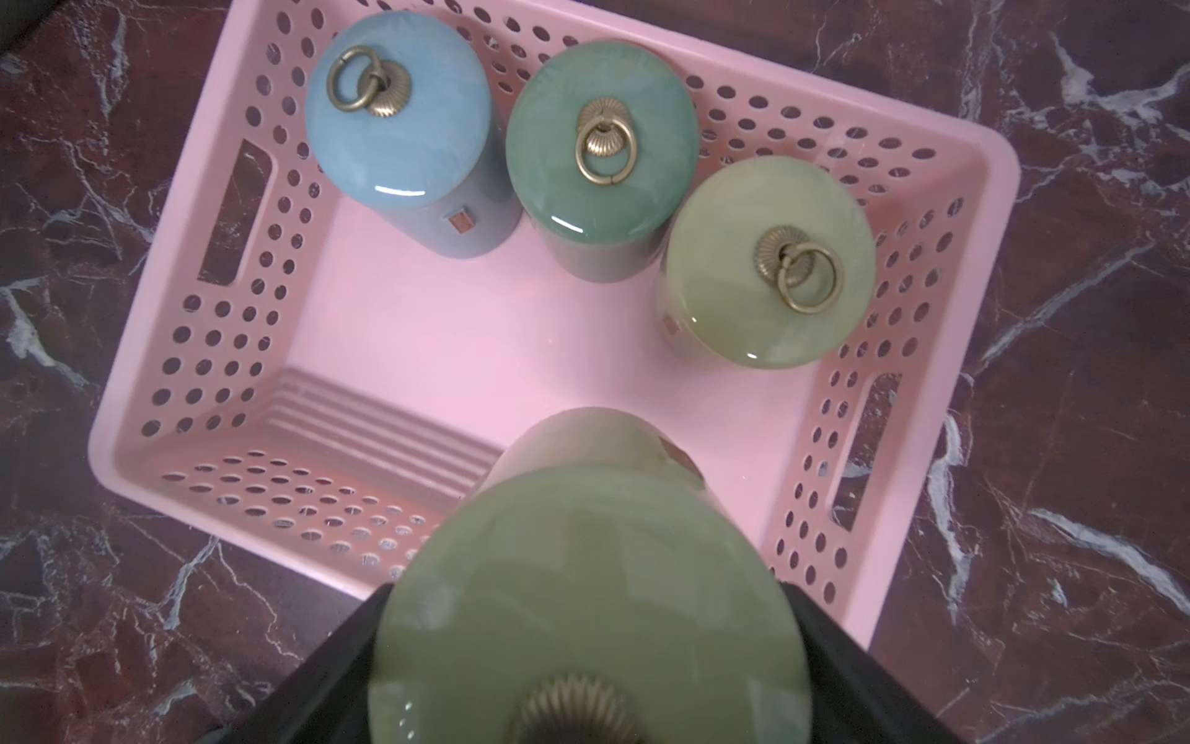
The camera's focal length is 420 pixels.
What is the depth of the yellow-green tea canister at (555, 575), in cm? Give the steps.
Real size ≈ 6.5 cm
Edges: (403, 575), (771, 575)
Size in the image = 771 - 403 = 368 px
Depth = focal length × real size / size in the image = 420 × 6.5 / 368 = 7.4 cm
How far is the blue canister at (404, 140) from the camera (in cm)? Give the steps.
Real size ≈ 7.6 cm
Edges: (318, 163), (492, 117)
Size in the image = √((492 - 318)² + (163 - 117)²) = 180 px
Depth = focal length × real size / size in the image = 420 × 7.6 / 180 = 17.7 cm
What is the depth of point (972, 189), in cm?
17.2
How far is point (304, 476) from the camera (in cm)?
24.0
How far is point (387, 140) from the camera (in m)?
0.170
